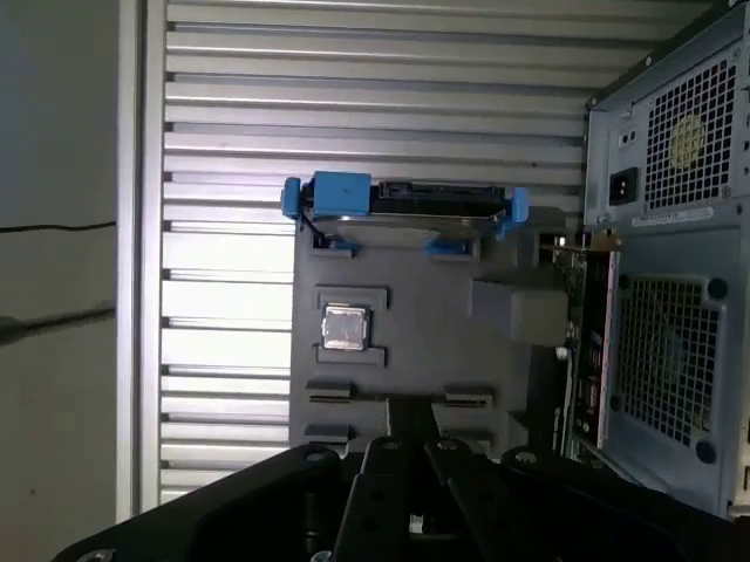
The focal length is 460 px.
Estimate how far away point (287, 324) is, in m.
0.378
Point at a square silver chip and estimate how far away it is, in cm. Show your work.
Pixel: (345, 322)
Edges: (321, 326), (367, 328)
Apparent size = √((367 − 321)² + (328 − 326)²) = 46 px
True size ≈ 3.5 cm
Depth = focal length × true size / apparent size = 460 × 3.5 / 46 = 35.0 cm
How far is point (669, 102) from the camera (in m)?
0.289
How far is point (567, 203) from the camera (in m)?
0.376
